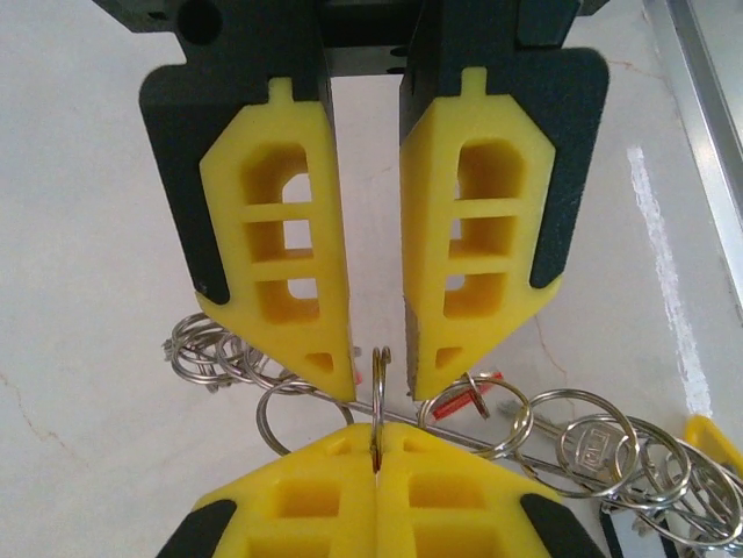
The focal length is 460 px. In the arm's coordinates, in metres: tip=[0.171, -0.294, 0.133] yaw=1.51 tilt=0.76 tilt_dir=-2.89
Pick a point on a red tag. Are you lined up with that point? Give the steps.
Red tag: at (461, 401)
Where the gripper would land if it went straight down: (455, 423)
Error right in the picture ≈ 0.004 m
Error up in the picture ≈ 0.009 m
Picture right, in the arm's axes = (cos(yaw), sin(yaw)) = (cos(1.51), sin(1.51)) = (0.061, 0.998)
Picture up, in the arm's axes = (-sin(yaw), cos(yaw)) = (-0.998, 0.061)
Move = error right × picture right + error up × picture up = 0.004 × (0.061, 0.998) + 0.009 × (-0.998, 0.061) = (-0.009, 0.005) m
Goal = tip + move = (0.171, -0.294) + (-0.009, 0.005) = (0.162, -0.289) m
Distance to move = √((-0.009)² + 0.005²) = 0.010 m
Lined up (within 0.02 m)? 0.010 < 0.02, so yes
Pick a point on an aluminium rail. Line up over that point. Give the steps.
Aluminium rail: at (697, 105)
Where the gripper would land if it went straight down: (455, 423)
Error right in the picture ≈ 0.117 m
Error up in the picture ≈ 0.137 m
Picture right, in the arm's axes = (cos(yaw), sin(yaw)) = (cos(1.51), sin(1.51)) = (0.061, 0.998)
Picture up, in the arm's axes = (-sin(yaw), cos(yaw)) = (-0.998, 0.061)
Move = error right × picture right + error up × picture up = 0.117 × (0.061, 0.998) + 0.137 × (-0.998, 0.061) = (-0.130, 0.125) m
Goal = tip + move = (0.171, -0.294) + (-0.130, 0.125) = (0.041, -0.169) m
Distance to move = √((-0.130)² + 0.125²) = 0.180 m
Lined up before the move (within 0.02 m)? 0.180 ≥ 0.02, so no
